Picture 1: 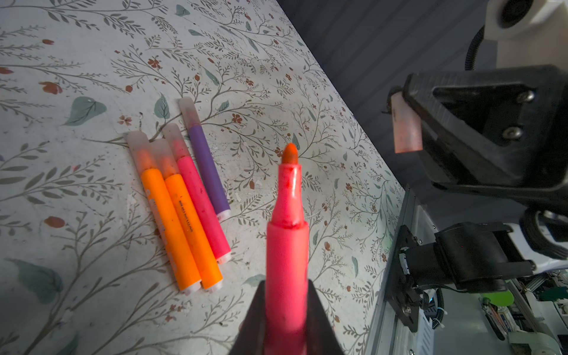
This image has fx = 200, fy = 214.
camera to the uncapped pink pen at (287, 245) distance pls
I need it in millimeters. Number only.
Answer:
64
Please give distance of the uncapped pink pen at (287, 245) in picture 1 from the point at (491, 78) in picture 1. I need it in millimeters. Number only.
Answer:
150
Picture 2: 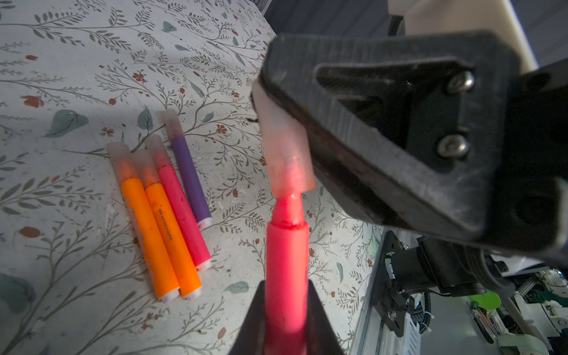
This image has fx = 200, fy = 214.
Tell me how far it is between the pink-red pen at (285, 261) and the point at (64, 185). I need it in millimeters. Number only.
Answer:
189
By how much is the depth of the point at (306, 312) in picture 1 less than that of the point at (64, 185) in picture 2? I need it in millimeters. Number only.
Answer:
81
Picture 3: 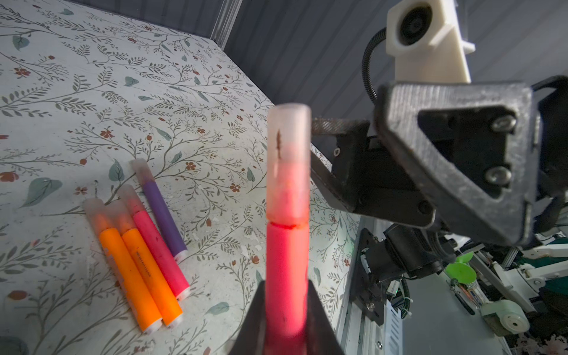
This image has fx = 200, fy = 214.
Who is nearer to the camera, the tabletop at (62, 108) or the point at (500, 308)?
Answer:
tabletop at (62, 108)
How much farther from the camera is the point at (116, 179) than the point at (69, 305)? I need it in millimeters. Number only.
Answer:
76
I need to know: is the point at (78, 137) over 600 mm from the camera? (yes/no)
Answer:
No.
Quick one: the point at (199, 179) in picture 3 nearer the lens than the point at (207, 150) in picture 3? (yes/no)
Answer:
Yes.
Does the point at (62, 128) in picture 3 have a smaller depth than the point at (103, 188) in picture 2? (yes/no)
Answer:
No.
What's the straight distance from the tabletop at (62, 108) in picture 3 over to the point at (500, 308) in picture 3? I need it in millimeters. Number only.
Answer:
1048
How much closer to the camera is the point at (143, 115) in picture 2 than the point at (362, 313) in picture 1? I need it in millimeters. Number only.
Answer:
45
